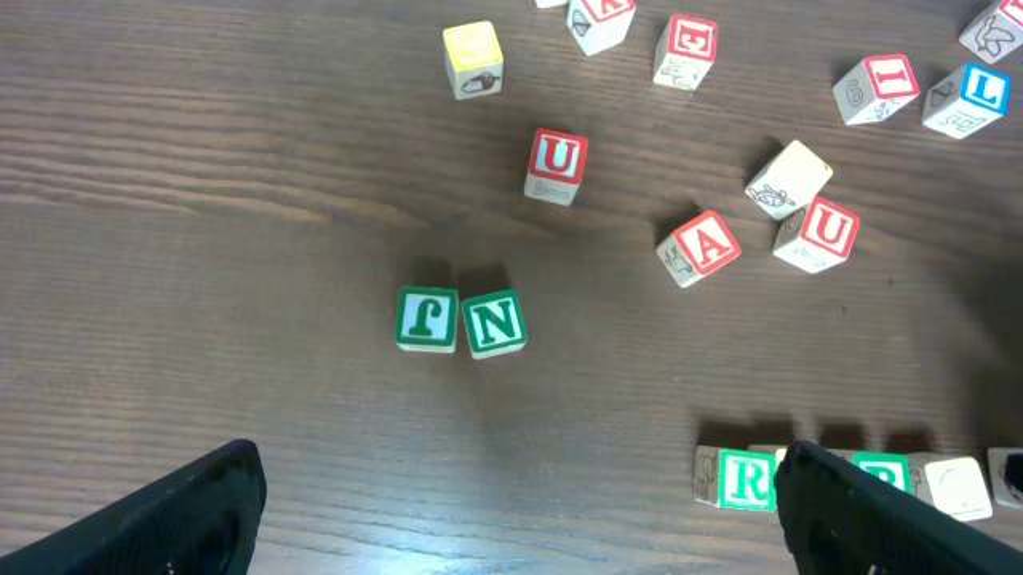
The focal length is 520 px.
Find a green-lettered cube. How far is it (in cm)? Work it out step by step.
Location: (427, 304)
Edges: (425, 352), (429, 288)
Span in pixels = √((429 − 425)² + (352 − 288)²) = 64 px
Real span ≈ 3.3 cm
Depth = focal length × real span ÷ span in pixels = 520 × 3.3 ÷ 64 = 26.8 cm
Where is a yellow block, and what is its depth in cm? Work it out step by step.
Location: (470, 40)
Edges: (447, 52), (497, 40)
Span in pixels = √((497 − 447)² + (52 − 40)²) = 51 px
Real span ≈ 3.0 cm
Depth = focal length × real span ÷ span in pixels = 520 × 3.0 ÷ 51 = 30.6 cm
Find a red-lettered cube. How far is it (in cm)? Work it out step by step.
Location: (697, 249)
Edges: (669, 268), (727, 230)
Span in pixels = √((727 − 669)² + (268 − 230)²) = 69 px
Real span ≈ 3.8 cm
Depth = focal length × real span ÷ span in pixels = 520 × 3.8 ÷ 69 = 28.6 cm
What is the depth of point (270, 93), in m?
0.320
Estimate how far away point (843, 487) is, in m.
0.076
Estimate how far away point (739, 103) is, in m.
0.344
